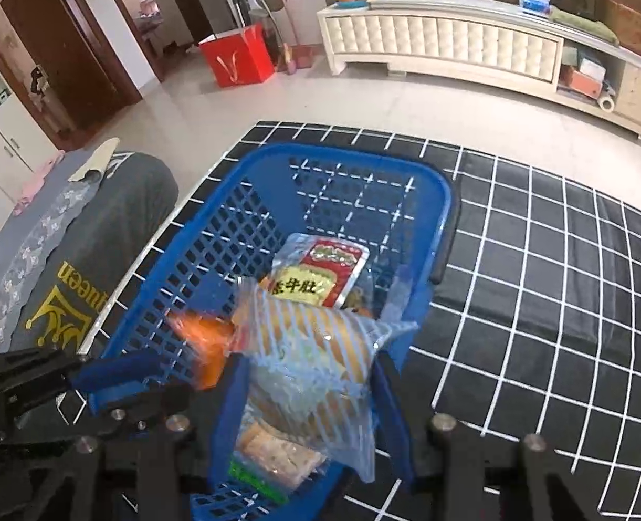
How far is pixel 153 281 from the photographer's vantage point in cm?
20.9

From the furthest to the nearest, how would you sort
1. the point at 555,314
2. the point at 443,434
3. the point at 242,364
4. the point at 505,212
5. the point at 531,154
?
1. the point at 531,154
2. the point at 505,212
3. the point at 555,314
4. the point at 242,364
5. the point at 443,434

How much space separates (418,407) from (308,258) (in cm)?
22.0

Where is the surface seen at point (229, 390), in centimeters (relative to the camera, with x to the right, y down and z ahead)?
(-2.8, 3.9, 8.9)

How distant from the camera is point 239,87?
1.760 m

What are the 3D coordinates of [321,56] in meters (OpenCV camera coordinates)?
(0.018, -1.312, 1.766)

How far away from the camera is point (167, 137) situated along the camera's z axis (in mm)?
1634

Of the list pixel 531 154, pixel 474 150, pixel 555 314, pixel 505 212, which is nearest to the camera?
pixel 555 314

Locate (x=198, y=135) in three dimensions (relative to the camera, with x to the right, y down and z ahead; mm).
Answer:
(-635, -667, 1524)

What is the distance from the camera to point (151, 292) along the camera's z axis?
20.7 centimetres

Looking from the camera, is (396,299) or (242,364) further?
(396,299)

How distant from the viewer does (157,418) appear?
120mm

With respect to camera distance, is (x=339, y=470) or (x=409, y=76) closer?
(x=339, y=470)

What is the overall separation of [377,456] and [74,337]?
66.1 cm

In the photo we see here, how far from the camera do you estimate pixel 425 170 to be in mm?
208

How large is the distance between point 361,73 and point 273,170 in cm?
156.3

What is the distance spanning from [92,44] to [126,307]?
9.710 ft

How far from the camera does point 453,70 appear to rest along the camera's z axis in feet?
4.010

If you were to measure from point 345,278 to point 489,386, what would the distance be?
0.160 meters

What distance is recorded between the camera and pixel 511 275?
0.284 m

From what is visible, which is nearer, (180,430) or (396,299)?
(180,430)

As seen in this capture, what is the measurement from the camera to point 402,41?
4.010ft

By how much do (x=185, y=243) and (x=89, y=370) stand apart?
0.118m
